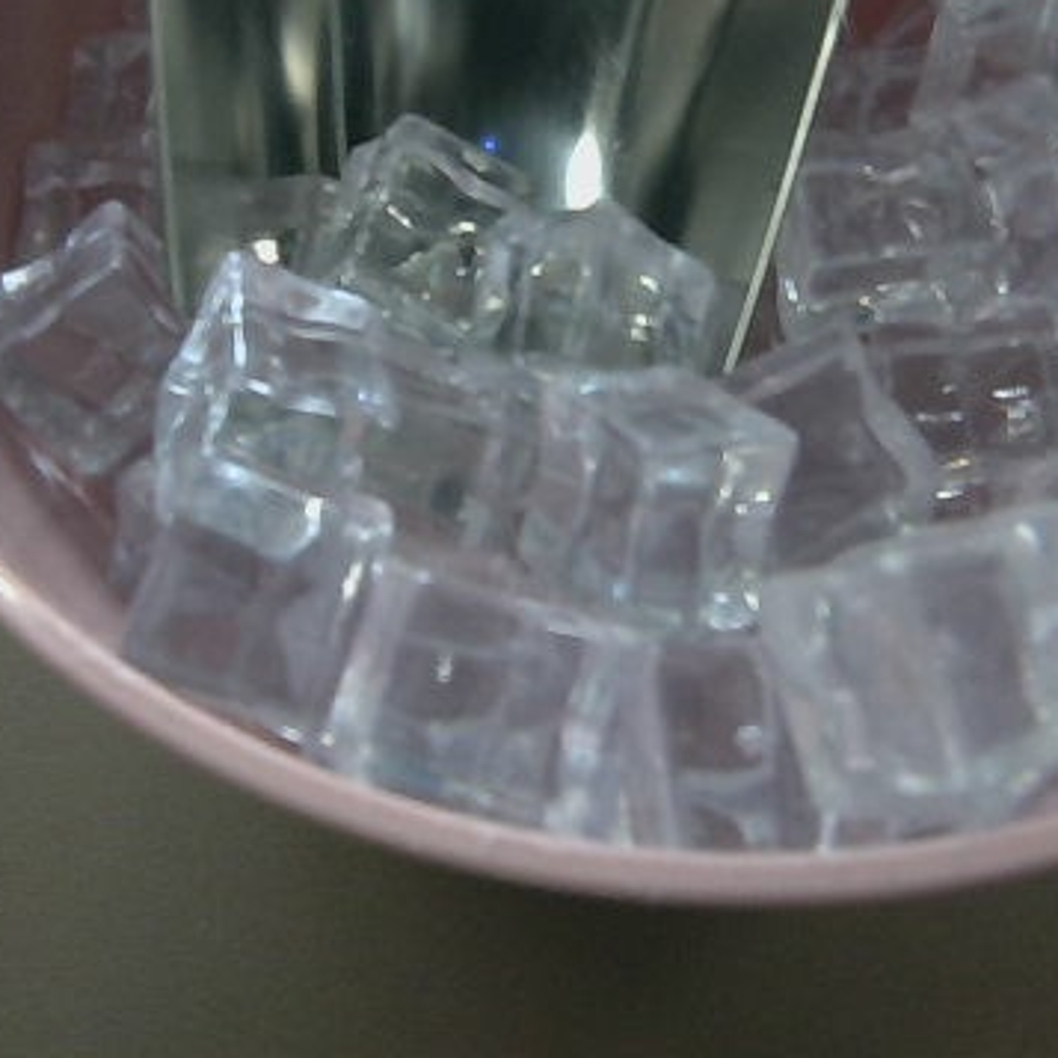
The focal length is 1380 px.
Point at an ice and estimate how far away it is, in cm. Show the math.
Position in the image: (81, 330)
Edge pixels: (6, 411), (165, 292)
Span in pixels = sqrt((165 - 6)^2 + (411 - 292)^2) = 199 px
Physical span: about 2.6 cm
Depth = focal length * physical span / span in pixels = 1380 * 2.6 / 199 = 18.0 cm
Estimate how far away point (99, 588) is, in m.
0.17
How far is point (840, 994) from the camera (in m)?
0.20
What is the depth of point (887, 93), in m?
0.21
